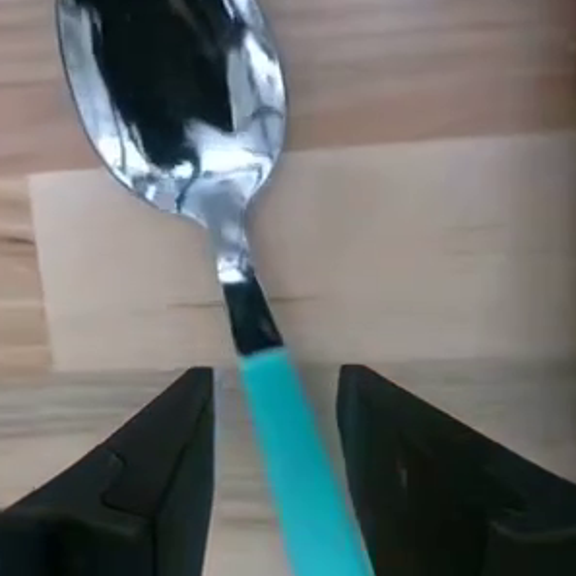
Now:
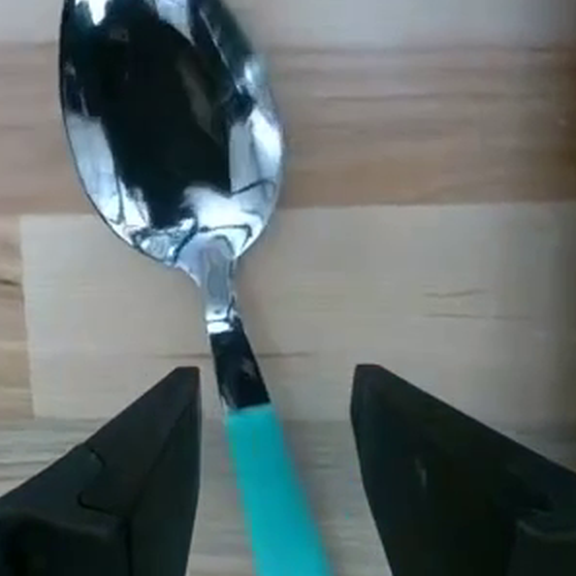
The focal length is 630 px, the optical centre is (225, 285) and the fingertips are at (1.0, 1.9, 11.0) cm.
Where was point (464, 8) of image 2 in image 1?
out of view
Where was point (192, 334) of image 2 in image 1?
[204, 282]
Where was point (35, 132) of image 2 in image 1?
[39, 89]
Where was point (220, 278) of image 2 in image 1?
[230, 225]
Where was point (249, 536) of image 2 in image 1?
[269, 484]
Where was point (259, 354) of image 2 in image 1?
[272, 300]
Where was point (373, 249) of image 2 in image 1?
[382, 189]
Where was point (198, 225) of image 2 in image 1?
[203, 169]
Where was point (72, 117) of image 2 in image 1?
[73, 68]
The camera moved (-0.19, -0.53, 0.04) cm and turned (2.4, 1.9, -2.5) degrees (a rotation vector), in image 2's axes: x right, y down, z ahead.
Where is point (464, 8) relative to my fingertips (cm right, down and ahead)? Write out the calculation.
In image 1: out of view, so can't triangulate
Depth ≈ 11.4 cm
Right of the camera = (x - centre x) × depth / focal length = (464 - 225) × 11.4 / 630 = 4.3 cm
Down from the camera = (y - centre y) × depth / focal length = (8 - 285) × 11.4 / 630 = -5.0 cm
Offset = (right, down, depth) - fingertips = (4.3, -5.0, 11.4) - (1.0, 1.9, 11.0) = (3.3, -6.9, 0.4) cm
Between the fingers? no
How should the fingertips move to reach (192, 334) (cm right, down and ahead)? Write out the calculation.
In image 1: (204, 282)
Lens distortion: small
Corrected for the turn = (204, 282) rotated by (-2.4, -1.9, 2.5) degrees = (183, 307)
Parallax in y = 307 - 334 = -27 px
Pixels from centre = 307 - 285 = 22 px
Depth = (focal length × move down - pixels from centre × move ahead) / parallax = (630 × (-0.53) - 22 × 0.04) / (-27) = (-333.9 - 0.88) / (-27) = -334.78 / (-27) = 12.4 cm
Right of the camera = (x - centre x) × depth / focal length = (192 - 225) × 12.4 / 630 = -0.6 cm
Down from the camera = (y - centre y) × depth / focal length = (334 - 285) × 12.4 / 630 = 1.0 cm
Offset = (right, down, depth) - fingertips = (-0.6, 1.0, 12.4) - (1.0, 1.9, 11.0) = (-1.6, -0.9, 1.4) cm
Between the fingers? no
